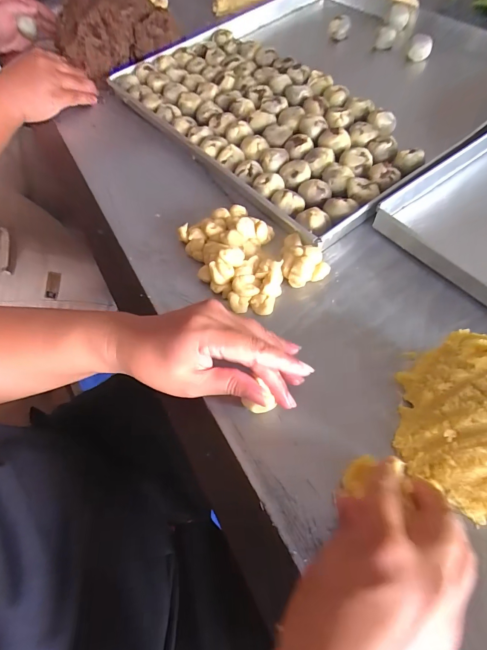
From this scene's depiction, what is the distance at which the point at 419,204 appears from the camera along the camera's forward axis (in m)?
0.42

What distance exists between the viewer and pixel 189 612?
30.8cm

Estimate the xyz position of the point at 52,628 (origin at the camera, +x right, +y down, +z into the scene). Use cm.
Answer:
(-11.7, 18.8, 18.7)

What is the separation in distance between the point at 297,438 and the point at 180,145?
455mm

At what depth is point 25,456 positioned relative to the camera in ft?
0.85

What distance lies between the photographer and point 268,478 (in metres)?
0.26

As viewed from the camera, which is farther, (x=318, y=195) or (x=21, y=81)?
(x=21, y=81)

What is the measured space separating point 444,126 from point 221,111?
1.594 feet

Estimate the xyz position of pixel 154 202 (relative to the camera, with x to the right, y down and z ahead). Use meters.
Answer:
(-0.118, -0.162, 0.477)

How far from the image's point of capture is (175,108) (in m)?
0.55

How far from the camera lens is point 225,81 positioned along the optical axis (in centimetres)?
57.3

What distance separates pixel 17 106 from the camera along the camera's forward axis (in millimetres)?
567

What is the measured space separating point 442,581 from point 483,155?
512 millimetres

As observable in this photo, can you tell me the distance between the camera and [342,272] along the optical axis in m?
0.37

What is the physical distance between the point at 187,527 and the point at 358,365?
0.27m

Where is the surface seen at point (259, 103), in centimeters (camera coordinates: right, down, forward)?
(2.8, -32.1, 52.4)

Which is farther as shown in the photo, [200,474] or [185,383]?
[200,474]

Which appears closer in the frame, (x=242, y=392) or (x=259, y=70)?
(x=242, y=392)

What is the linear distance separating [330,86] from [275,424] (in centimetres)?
50.5

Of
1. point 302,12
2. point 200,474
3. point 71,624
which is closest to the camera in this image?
point 71,624

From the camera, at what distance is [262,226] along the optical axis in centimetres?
38.8

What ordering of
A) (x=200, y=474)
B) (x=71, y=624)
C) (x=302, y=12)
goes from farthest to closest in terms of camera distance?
(x=302, y=12) > (x=200, y=474) > (x=71, y=624)

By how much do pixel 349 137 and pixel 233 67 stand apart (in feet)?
0.91
